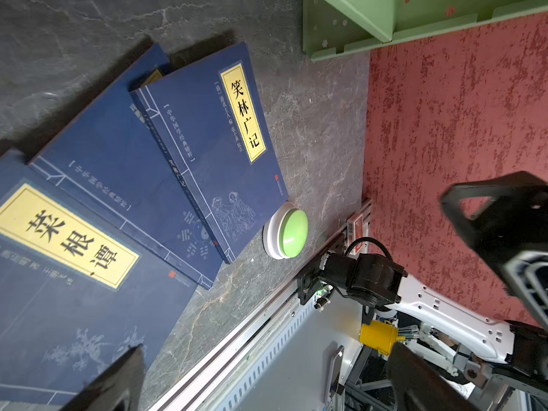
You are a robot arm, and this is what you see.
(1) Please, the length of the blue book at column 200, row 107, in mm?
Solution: Somewhere around 183 millimeters.
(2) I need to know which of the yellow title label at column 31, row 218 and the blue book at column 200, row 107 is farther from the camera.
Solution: The blue book is the more distant one.
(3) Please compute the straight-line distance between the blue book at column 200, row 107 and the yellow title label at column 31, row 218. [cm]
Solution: Somewhere around 14.8 centimeters.
